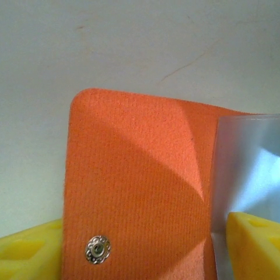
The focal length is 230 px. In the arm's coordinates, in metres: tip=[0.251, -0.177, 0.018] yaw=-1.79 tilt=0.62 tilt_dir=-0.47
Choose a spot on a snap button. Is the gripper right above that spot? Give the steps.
Snap button: at (97, 250)
Going straight down, the gripper lands at: (157, 225)
Offset right in the picture ≈ -0.023 m
Offset up in the picture ≈ -0.002 m
Picture right, in the arm's axes = (cos(yaw), sin(yaw)) = (cos(-1.79), sin(-1.79)) = (-0.217, -0.976)
Picture up, in the arm's axes = (-sin(yaw), cos(yaw)) = (0.976, -0.217)
Move = offset right × picture right + offset up × picture up = -0.023 × (-0.217, -0.976) + (-0.002) × (0.976, -0.217) = (0.003, 0.023) m
New position = tip + move = (0.251, -0.177) + (0.003, 0.023) = (0.254, -0.154) m
Length of the move = √(0.003² + 0.023²) = 0.023 m
Lined up (within 0.02 m)? 0.023 ≥ 0.02, so no
